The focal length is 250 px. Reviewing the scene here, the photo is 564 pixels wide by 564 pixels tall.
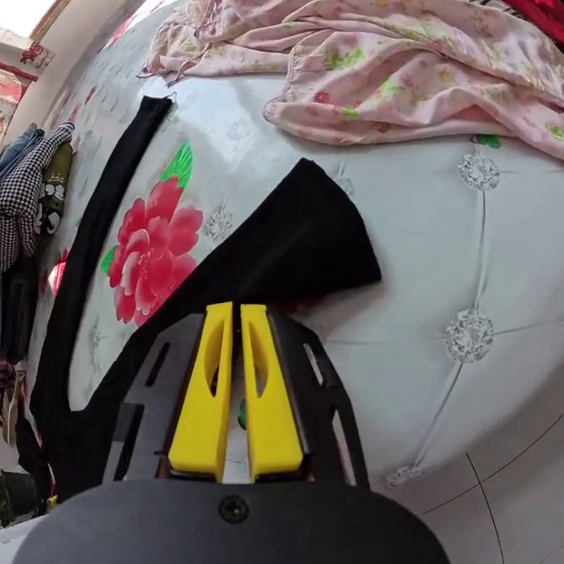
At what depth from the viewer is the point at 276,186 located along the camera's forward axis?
21.4 cm

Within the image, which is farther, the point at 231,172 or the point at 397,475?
the point at 231,172

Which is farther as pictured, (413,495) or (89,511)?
(413,495)

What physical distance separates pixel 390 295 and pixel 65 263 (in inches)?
24.80

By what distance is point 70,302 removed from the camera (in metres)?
0.37

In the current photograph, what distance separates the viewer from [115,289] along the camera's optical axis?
12.59 inches

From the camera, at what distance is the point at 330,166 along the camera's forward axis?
0.21 meters

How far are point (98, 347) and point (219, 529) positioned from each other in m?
0.41

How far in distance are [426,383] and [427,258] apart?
0.08 metres

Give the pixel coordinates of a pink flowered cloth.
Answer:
(406, 57)

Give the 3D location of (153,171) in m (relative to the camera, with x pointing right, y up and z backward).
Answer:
(-0.176, 0.165, -0.318)

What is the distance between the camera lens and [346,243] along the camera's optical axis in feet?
0.59

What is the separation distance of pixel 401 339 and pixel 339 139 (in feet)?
0.53

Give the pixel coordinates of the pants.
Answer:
(297, 239)

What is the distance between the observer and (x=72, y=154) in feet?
1.78

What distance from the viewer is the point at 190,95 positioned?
315 mm

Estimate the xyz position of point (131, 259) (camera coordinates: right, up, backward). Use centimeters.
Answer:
(-20.5, 3.5, -31.0)

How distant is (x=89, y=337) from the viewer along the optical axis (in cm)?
34.5

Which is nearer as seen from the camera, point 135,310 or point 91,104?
point 135,310
